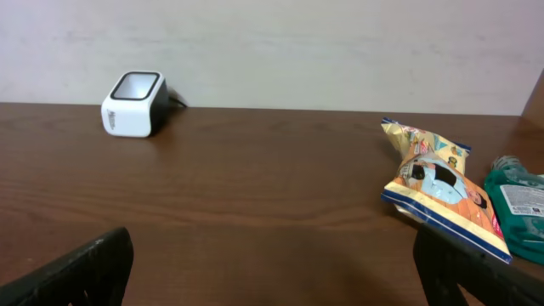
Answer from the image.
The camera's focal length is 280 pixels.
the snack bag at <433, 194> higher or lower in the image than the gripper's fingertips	higher
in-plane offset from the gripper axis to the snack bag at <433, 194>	17cm to the right, then 8cm down
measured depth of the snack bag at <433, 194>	28cm
